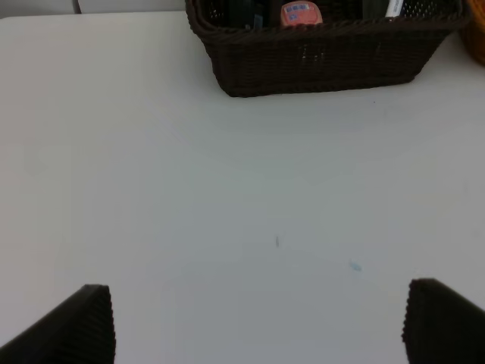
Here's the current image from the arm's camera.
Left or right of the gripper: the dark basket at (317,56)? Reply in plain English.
The lateral correction needed for the dark basket at (317,56) is to the right.
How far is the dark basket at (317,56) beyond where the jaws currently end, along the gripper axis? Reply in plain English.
The forward offset of the dark basket at (317,56) from the gripper's fingertips along the tool axis is 25.5 cm.
